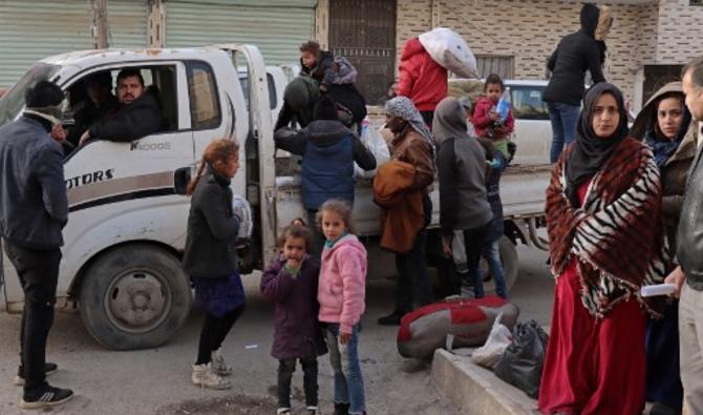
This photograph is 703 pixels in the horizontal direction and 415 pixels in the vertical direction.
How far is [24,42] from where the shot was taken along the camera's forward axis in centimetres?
1666

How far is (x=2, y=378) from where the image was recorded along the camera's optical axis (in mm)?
5645

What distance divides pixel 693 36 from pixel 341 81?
16.2 metres

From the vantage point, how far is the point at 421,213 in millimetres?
6707

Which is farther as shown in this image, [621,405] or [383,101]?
[383,101]

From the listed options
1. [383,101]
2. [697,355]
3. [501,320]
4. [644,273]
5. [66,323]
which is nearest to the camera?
[697,355]

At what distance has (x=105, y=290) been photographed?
6.08 metres

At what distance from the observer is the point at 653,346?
4.49 m

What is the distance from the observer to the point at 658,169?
13.5 feet

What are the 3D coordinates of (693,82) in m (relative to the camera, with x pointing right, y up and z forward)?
(1.33, 0.49, 3.29)

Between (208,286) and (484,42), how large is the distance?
15537 millimetres

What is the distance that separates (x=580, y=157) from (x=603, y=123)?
0.23 m

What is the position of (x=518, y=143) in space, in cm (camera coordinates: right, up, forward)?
(259, 99, 1302)

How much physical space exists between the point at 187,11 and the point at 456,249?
12.1 metres

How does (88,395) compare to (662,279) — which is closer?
(662,279)

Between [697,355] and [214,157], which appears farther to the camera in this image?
[214,157]

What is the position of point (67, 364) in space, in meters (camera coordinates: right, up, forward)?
(-2.00, -1.10, 5.95)

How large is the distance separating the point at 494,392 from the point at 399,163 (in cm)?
230

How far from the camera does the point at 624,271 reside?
401cm

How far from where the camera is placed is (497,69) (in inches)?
796

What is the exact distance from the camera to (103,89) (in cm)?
633

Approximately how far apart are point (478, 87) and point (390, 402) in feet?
23.9

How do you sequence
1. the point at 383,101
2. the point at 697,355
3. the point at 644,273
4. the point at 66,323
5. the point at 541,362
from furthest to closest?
the point at 383,101
the point at 66,323
the point at 541,362
the point at 644,273
the point at 697,355
